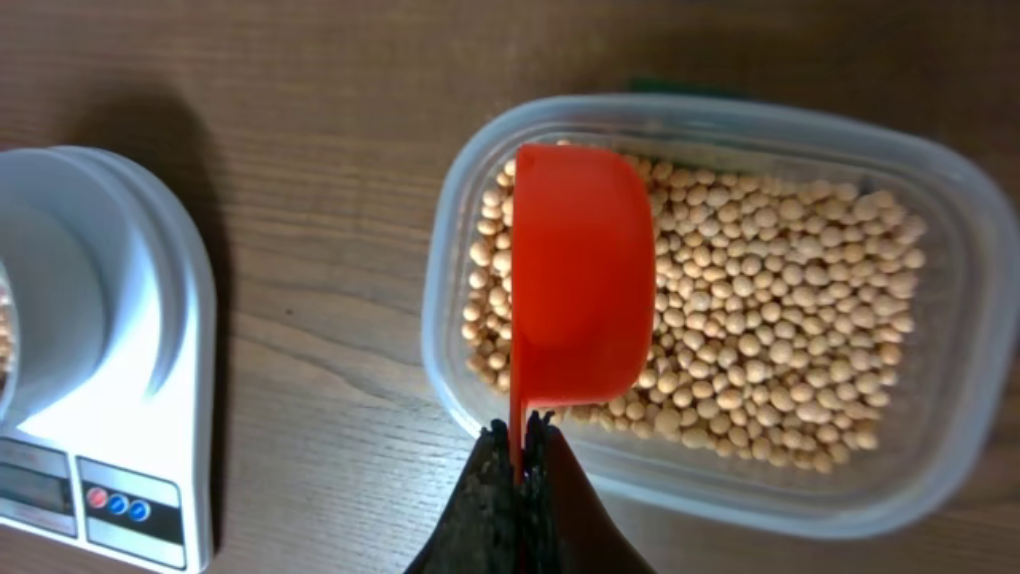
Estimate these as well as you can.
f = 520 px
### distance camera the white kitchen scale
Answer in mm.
That's 270 millimeters.

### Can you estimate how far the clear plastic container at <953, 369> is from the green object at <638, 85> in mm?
Close to 146 millimeters.

